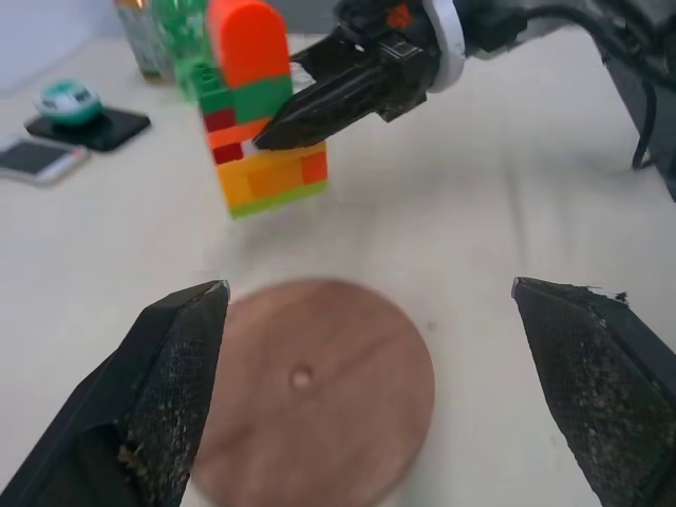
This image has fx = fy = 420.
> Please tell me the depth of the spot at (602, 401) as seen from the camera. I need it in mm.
70mm.
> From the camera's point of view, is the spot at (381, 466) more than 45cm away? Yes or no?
No.
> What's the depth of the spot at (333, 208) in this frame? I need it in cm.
33.1cm.
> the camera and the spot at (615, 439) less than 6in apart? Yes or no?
Yes.
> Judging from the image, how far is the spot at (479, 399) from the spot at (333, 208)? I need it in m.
0.180m.
